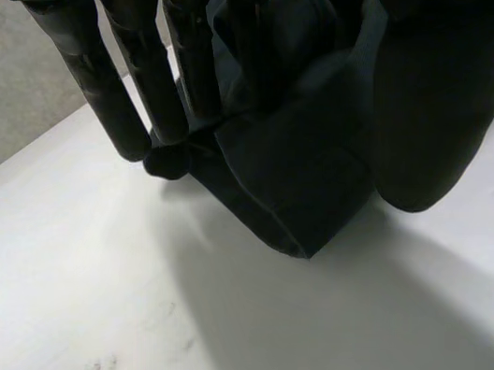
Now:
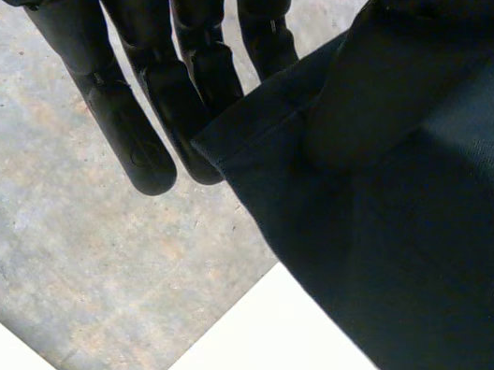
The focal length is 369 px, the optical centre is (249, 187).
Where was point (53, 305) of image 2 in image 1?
out of view
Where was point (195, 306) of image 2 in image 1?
[25, 109]
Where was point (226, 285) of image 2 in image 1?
[62, 93]
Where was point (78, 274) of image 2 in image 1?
out of view
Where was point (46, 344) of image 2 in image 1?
out of view
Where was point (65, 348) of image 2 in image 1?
out of view
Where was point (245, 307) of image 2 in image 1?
[78, 114]
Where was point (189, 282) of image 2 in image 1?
[18, 82]
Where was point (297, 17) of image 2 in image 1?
out of view
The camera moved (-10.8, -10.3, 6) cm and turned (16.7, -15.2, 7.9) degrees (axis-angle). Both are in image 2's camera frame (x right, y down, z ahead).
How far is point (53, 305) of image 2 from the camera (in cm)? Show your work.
Same point in image 1: out of view, so can't triangulate
Depth ≈ 57.9 cm
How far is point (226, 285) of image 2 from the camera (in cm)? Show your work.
Same point in image 1: (62, 93)
Lens distortion: small
Without the rotation = (62, 93) rotated by (-16.7, 15.2, -7.9) degrees = (173, 223)
Shift in y = 223 − 285 = -62 px
Pixels from centre = 223 − 187 = 36 px
Depth = (focal length × move down − pixels from centre × move ahead) ÷ shift = (369 × (-10.3) − 36 × 6) ÷ (-62) = (-3800.7 − 216) ÷ (-62) = -4016.7 ÷ (-62) = 64.8 cm
